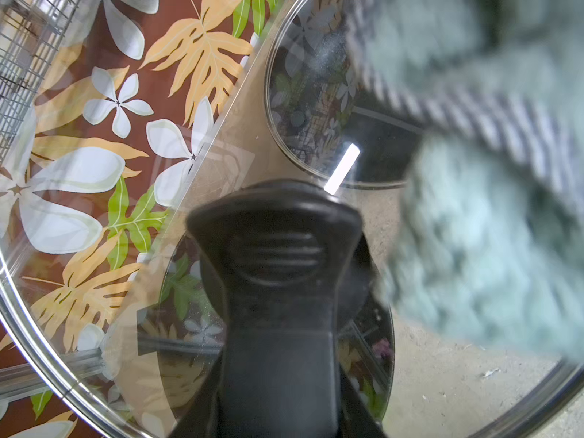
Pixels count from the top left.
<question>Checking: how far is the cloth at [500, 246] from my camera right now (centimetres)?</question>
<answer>5.0 cm or so.</answer>
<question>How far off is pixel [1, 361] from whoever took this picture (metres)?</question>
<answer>Maybe 0.392 m.</answer>
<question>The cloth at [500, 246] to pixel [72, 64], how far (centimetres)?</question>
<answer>It comes to 46.5 cm.</answer>
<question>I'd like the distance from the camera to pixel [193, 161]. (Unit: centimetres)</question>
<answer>Approximately 52.4 cm.</answer>
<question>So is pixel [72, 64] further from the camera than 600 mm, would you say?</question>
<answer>no</answer>
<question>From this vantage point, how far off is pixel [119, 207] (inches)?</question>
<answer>17.3 in from the camera.</answer>
